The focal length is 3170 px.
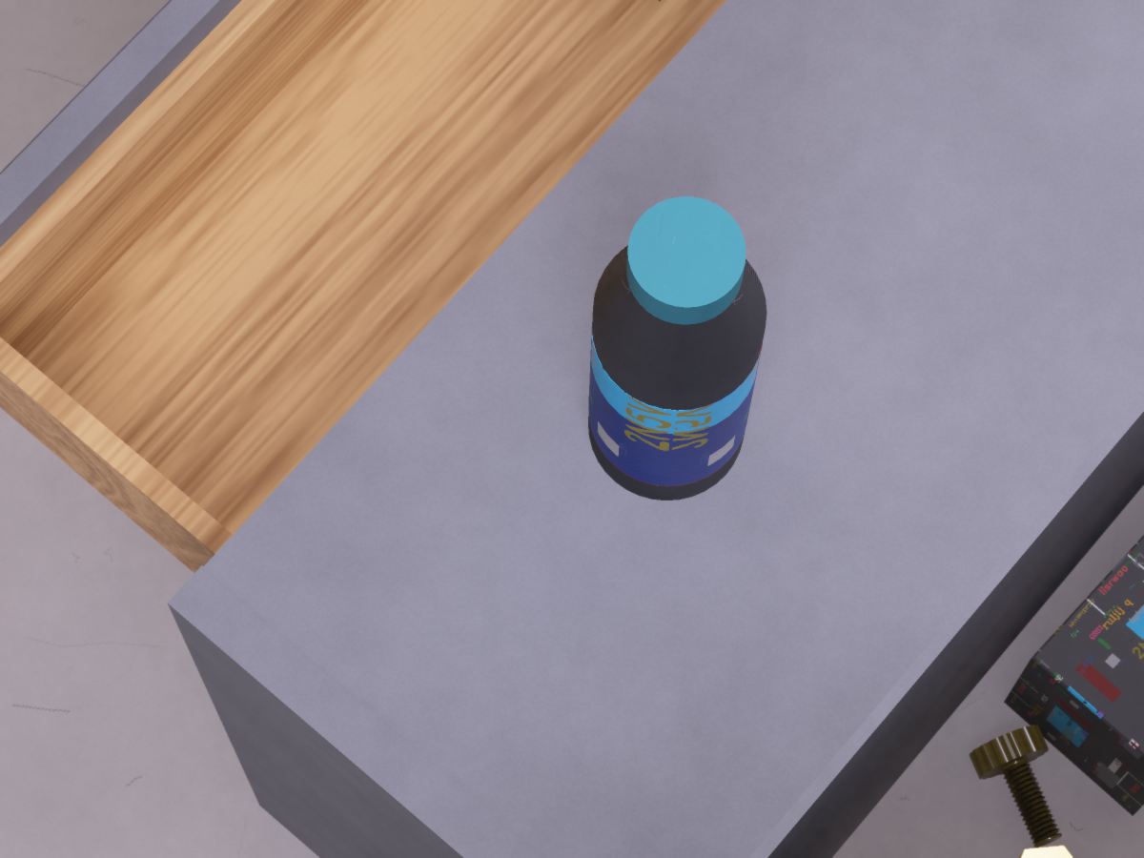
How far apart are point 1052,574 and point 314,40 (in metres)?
0.328

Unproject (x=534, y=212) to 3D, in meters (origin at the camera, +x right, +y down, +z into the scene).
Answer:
(-0.011, -0.066, 0.962)

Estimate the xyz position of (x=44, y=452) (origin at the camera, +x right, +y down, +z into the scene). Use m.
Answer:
(-0.210, 0.009, 1.262)

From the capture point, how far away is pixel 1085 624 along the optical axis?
1.167 metres

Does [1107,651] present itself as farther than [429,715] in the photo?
Yes

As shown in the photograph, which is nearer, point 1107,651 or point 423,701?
point 423,701

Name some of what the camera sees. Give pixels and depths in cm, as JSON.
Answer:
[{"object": "bottle", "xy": [675, 351], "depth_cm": 82.4}]

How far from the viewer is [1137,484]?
4.000ft

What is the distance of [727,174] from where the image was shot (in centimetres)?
96.6

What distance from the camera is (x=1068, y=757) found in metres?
1.225

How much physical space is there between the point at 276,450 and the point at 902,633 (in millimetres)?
231

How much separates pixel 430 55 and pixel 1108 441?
0.927ft

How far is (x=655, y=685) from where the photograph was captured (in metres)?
0.917

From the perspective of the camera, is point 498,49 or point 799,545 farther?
point 498,49

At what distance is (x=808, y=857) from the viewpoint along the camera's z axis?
108.0 cm

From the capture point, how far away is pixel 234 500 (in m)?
1.033

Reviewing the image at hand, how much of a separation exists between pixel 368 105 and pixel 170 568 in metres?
0.255

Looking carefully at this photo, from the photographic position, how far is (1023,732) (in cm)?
120.4
